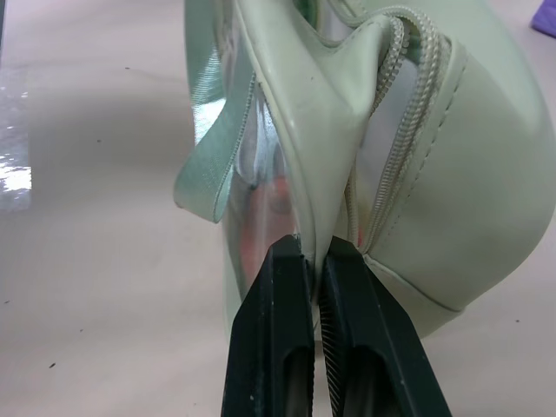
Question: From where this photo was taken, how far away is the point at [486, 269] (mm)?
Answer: 92

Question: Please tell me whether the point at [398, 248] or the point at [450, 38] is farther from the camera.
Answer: point at [398, 248]

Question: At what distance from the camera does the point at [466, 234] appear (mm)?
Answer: 86

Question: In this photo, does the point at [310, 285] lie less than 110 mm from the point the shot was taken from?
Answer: Yes

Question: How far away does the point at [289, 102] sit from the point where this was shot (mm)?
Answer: 71

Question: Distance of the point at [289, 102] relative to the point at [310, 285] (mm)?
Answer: 41

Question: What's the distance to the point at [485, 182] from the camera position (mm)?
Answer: 78

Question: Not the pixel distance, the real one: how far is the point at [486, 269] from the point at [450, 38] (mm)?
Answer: 60

